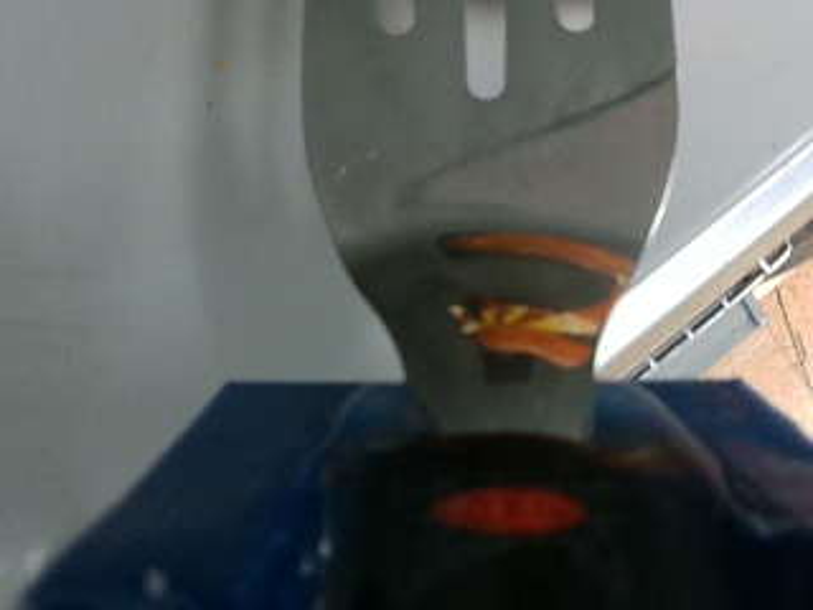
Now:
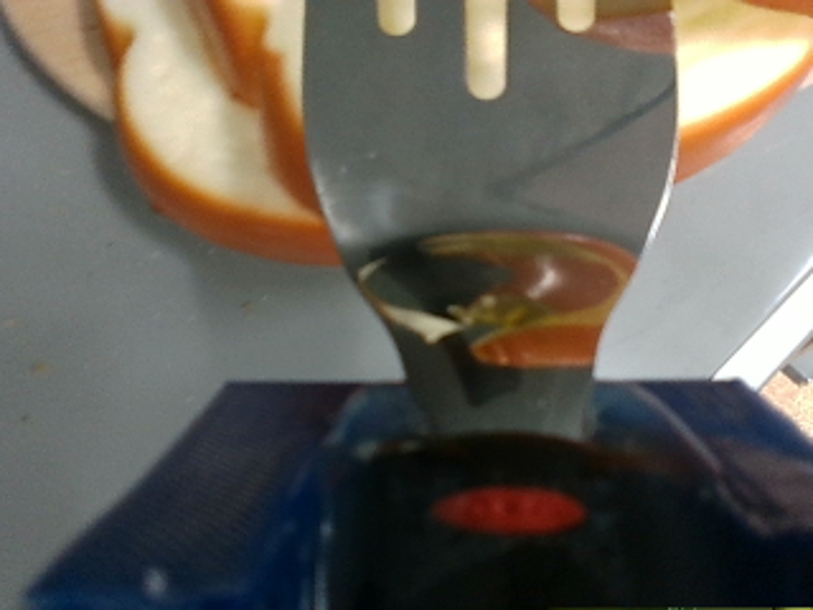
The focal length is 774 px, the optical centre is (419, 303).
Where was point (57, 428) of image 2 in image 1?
[229, 119]
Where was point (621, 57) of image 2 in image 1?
moved
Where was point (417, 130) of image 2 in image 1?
moved
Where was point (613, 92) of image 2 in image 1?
moved
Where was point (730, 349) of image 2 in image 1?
out of view
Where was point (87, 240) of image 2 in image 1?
out of view
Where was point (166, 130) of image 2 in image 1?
out of view
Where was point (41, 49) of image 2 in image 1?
out of view
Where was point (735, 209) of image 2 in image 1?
out of view
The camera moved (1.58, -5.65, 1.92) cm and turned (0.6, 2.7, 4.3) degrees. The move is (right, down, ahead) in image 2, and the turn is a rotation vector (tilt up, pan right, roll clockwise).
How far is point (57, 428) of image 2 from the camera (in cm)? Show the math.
Match in image 1: (229, 119)
Lens distortion: small
Corrected for the turn = (229, 119) rotated by (-0.6, -2.7, -4.3) degrees = (177, 141)
Disparity in y = 141 − 428 = -287 px
Pixels from centre = 141 − 303 = -162 px
Depth = (focal length × move down − pixels from centre × move ahead) ÷ disparity = (774 × (-5.65) − (-162) × 1.92) ÷ (-287) = (-4373.1 − (-311.04)) ÷ (-287) = -4062.06 ÷ (-287) = 14.2 cm
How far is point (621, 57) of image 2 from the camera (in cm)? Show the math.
Match in image 1: it moved, so can't triangulate
Depth ≈ 9.4 cm
